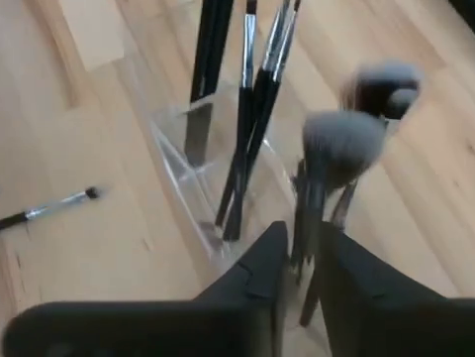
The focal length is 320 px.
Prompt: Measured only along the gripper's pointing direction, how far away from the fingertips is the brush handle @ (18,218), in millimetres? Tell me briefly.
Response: 96 mm.

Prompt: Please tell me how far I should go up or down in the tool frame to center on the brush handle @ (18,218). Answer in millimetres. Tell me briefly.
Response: It's 43 mm down.

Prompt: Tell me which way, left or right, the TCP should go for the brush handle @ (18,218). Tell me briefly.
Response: I'd say left.

